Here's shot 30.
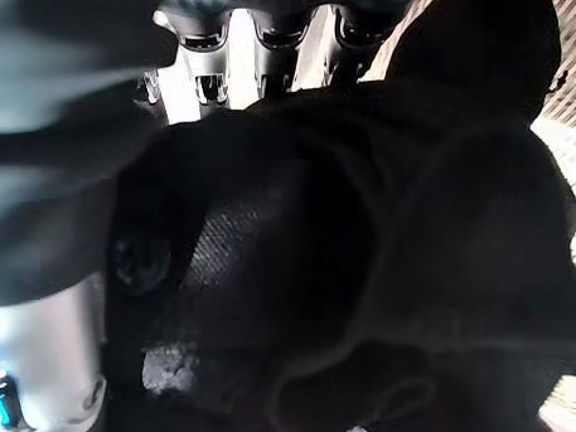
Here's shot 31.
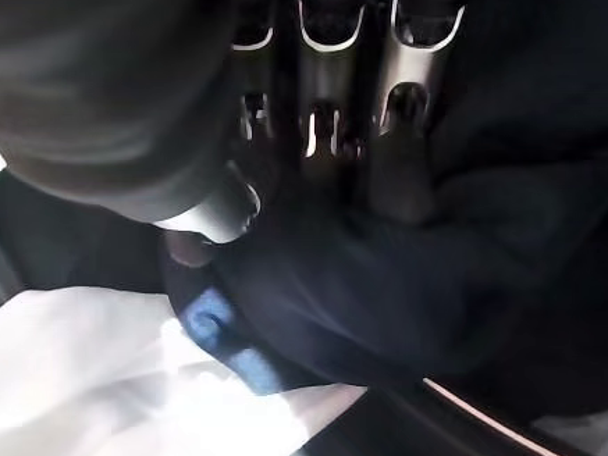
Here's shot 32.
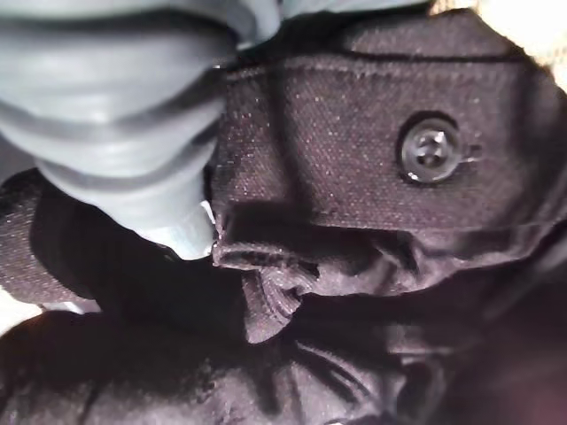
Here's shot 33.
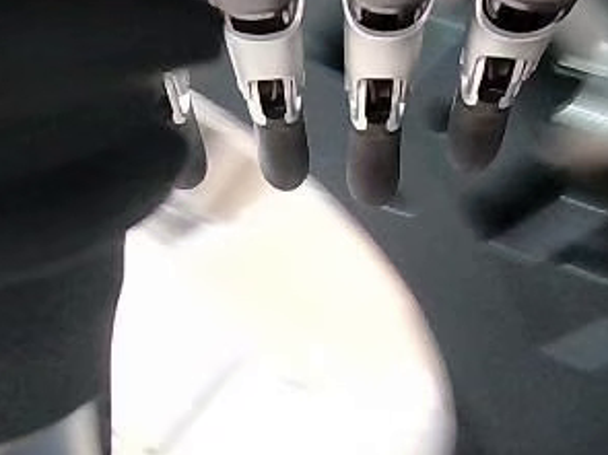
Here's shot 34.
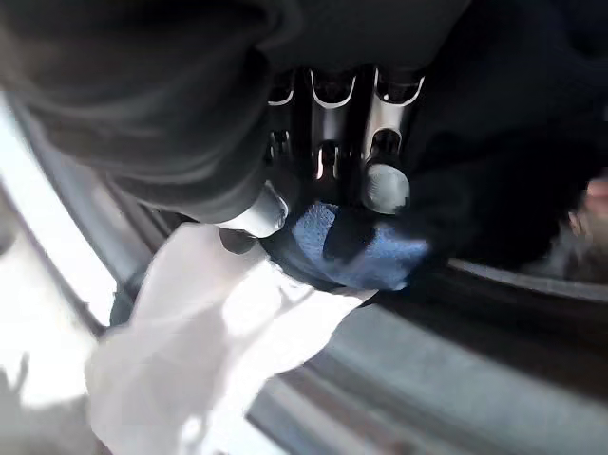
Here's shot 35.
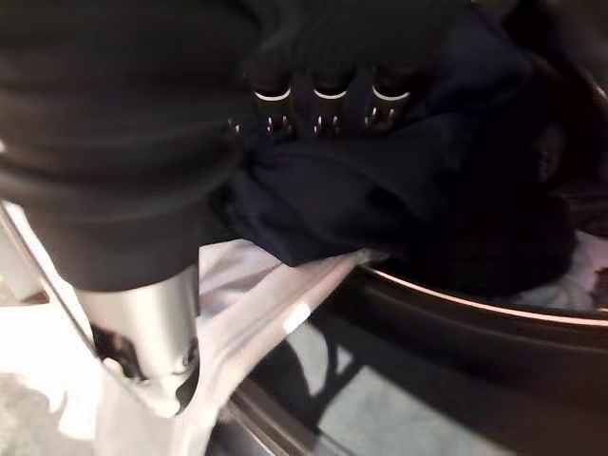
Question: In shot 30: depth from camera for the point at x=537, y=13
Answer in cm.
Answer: Approximately 15.6 cm

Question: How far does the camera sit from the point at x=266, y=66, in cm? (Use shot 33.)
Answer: Approximately 15.0 cm

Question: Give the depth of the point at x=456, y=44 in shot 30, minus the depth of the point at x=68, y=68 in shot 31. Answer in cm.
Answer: 10.5 cm

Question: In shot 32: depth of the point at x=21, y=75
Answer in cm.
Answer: Approximately 3.2 cm

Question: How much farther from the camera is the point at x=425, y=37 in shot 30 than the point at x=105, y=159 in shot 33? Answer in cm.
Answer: 9.2 cm

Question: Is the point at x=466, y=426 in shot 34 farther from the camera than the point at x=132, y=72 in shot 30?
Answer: Yes

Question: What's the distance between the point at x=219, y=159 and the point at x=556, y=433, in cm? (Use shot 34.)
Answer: Approximately 14.4 cm

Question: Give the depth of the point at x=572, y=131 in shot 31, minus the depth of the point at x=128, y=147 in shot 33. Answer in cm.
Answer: 2.2 cm

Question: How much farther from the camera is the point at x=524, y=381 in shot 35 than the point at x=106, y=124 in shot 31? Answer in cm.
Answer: 5.0 cm

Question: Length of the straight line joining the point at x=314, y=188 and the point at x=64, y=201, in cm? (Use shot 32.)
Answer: Approximately 6.3 cm

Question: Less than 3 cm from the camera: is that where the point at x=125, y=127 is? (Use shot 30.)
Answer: No

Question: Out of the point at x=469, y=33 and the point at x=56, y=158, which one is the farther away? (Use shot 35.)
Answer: The point at x=469, y=33

